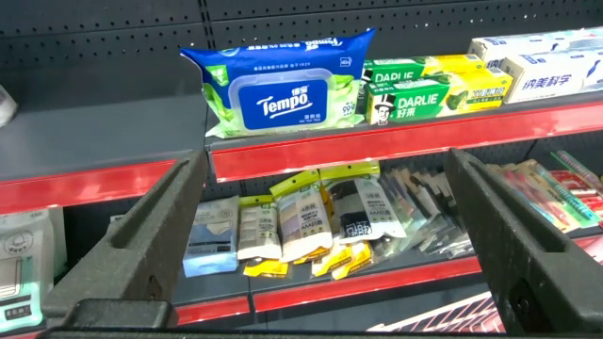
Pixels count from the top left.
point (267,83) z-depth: 27.0 cm
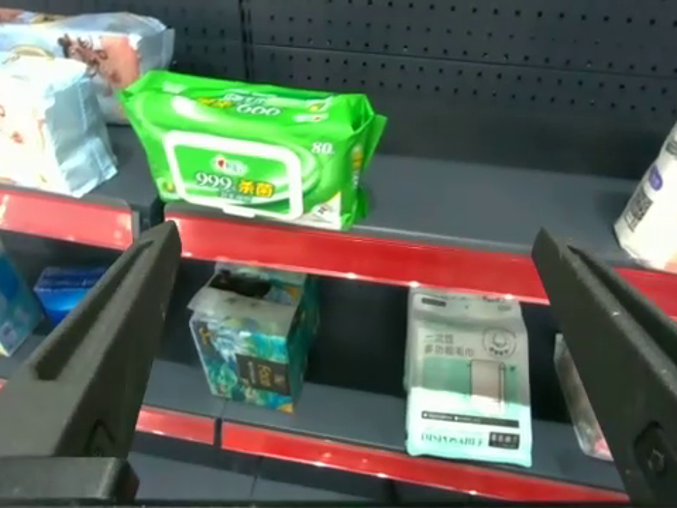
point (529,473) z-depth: 65.1 cm
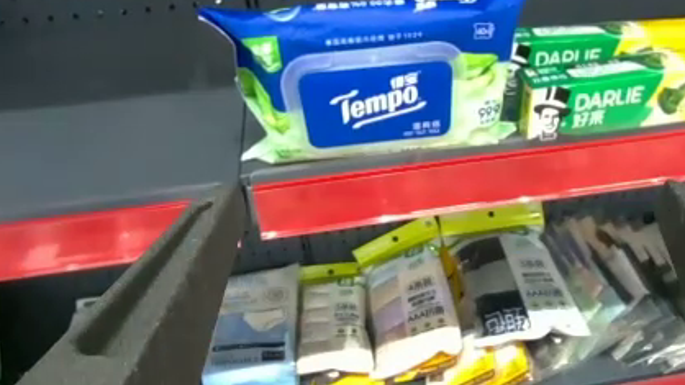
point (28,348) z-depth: 78.2 cm
